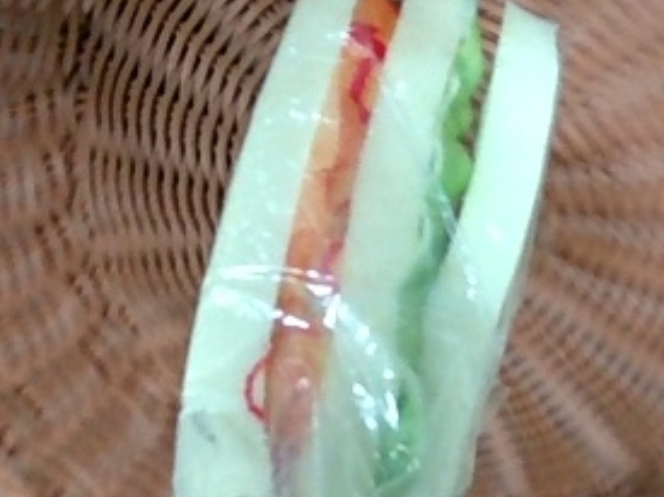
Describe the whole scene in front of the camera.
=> A sandwich in clear plastic wrap lies over a brown woven wicker surface. It has three pale slices of bread, with an orange-red filling in one gap and a green filling in the other.
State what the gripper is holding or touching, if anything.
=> Can't tell; no gripper visible
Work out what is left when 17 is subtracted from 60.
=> Subtracting 17 from 60 leaves 43.
Less than 0.08 meters between the lens and the sandwich at (373, 326)? Reply YES or NO.
=> NO.
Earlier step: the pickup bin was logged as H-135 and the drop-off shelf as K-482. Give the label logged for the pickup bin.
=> H-135
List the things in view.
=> Wrapped sandwich, woven wicker basket
